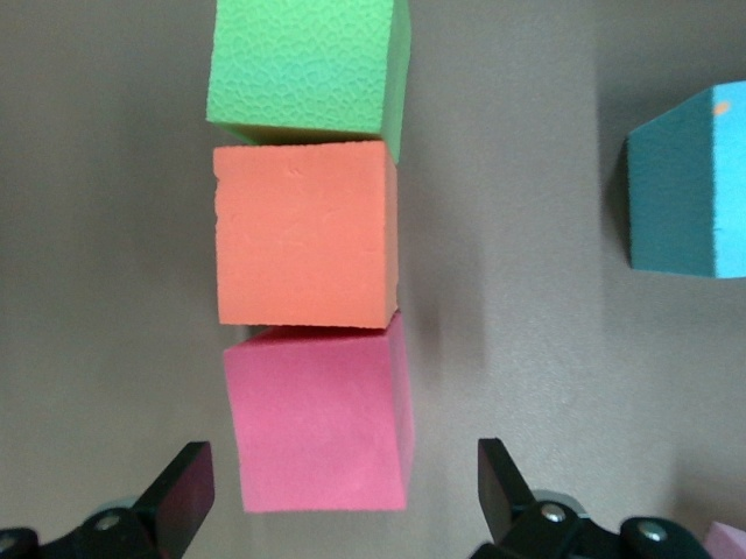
If the gripper's fingertips can travel only 20 cm, is the green block seen at <304, 64> within reach?
(A) No (B) Yes
=> B
Based on this photo, does the orange block seen at <303, 233> appear right of the end effector?
(A) No (B) Yes
=> A
Down or up: in the picture, where is the orange block seen at <303, 233> compared with the green block seen at <304, 64>?
(A) down (B) up
=> A
